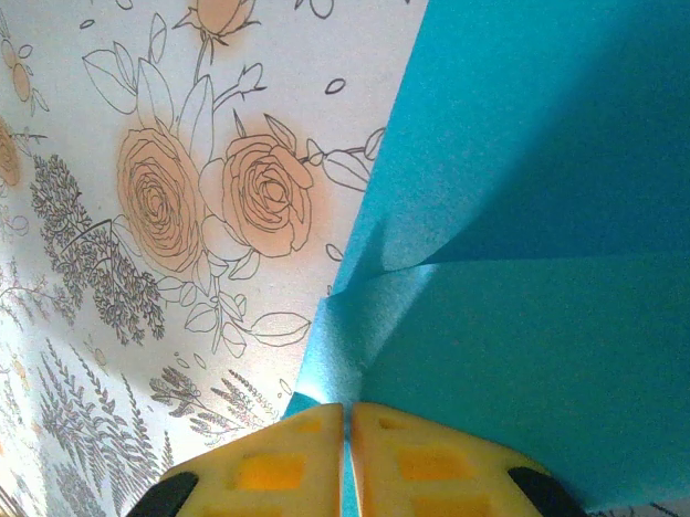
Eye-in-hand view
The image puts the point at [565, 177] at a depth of 55 mm.
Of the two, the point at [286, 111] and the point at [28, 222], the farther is the point at [28, 222].
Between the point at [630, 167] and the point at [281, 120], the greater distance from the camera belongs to the point at [281, 120].
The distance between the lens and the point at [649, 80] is 48 mm.
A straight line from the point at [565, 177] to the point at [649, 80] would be 13 mm long.
